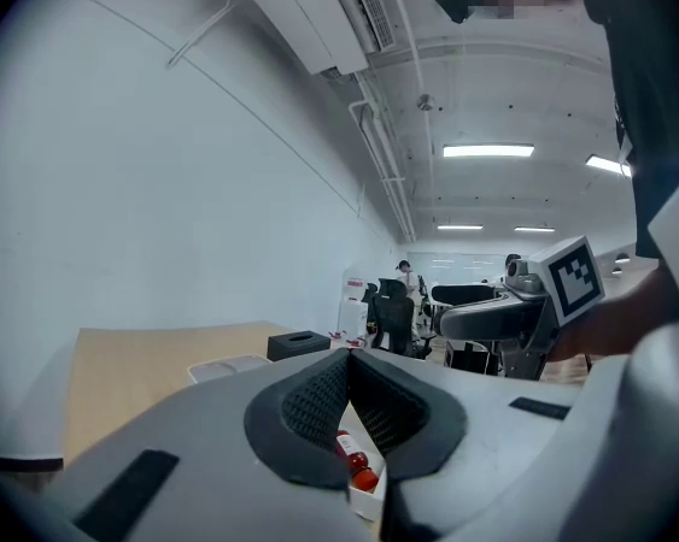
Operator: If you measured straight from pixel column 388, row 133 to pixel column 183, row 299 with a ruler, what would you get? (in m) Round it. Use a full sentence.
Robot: The segment joining pixel column 388, row 133 and pixel column 183, row 299 has a length of 2.72 metres.
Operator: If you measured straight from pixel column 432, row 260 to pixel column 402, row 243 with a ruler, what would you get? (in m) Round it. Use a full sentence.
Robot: The segment joining pixel column 432, row 260 and pixel column 402, row 243 has a length of 1.04 metres.
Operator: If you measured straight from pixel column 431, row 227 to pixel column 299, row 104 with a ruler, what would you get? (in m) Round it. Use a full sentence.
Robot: The segment joining pixel column 431, row 227 and pixel column 299, row 104 has a length of 4.90 metres.
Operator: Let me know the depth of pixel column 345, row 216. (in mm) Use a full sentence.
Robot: Along the camera's viewing axis, pixel column 345, row 216 is 2274 millimetres out.
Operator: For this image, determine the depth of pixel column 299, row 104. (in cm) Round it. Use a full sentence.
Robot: In camera coordinates, pixel column 299, row 104 has a depth of 127 centimetres.
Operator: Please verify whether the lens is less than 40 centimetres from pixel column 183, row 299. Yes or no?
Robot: no
